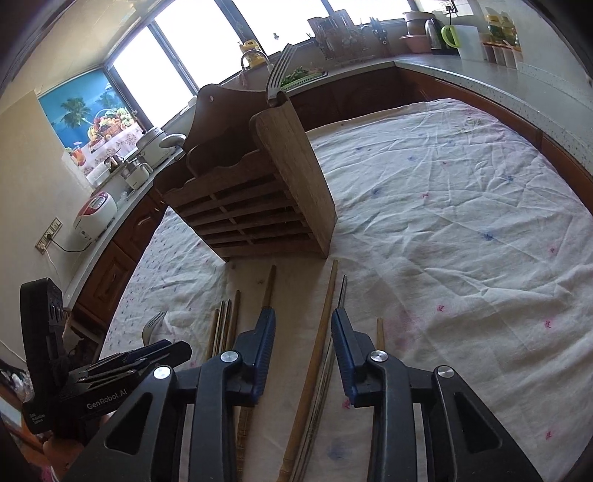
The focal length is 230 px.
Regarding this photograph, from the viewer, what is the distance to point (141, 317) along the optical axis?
0.956ft

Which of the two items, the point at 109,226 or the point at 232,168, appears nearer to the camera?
the point at 232,168

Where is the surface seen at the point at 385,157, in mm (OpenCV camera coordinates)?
(116, -135, 280)

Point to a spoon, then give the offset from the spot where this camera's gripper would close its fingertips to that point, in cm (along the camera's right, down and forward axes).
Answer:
(172, 140), offset (-15.5, -17.3, 8.8)

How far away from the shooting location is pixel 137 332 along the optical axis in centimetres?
27.1

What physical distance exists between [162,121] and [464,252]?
8.391 ft

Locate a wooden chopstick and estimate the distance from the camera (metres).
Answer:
(315, 356), 0.156 metres

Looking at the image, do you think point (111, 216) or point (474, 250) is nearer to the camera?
point (474, 250)

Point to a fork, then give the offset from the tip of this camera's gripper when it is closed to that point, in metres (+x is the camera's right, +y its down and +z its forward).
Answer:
[278,74], offset (-0.018, -0.173, 0.004)

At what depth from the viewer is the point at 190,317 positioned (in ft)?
0.785

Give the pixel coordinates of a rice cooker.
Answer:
[95,215]

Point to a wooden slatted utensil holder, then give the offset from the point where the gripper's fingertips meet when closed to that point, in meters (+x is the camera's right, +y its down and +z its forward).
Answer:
(256, 200), offset (-0.038, -0.080, 0.051)

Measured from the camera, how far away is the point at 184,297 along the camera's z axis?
0.269 m

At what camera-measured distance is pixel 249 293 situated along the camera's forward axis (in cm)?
22.5

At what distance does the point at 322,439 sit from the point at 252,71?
1.845 metres

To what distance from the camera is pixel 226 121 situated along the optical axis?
0.184m

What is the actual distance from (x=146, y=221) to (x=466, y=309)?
1.348 m

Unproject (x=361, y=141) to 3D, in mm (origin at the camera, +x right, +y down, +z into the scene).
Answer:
(100, -188, 336)

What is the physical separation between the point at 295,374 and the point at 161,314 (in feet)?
0.741

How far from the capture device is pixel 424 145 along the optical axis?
261 mm

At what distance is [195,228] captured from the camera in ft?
0.786

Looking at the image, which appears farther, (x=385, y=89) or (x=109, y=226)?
(x=109, y=226)
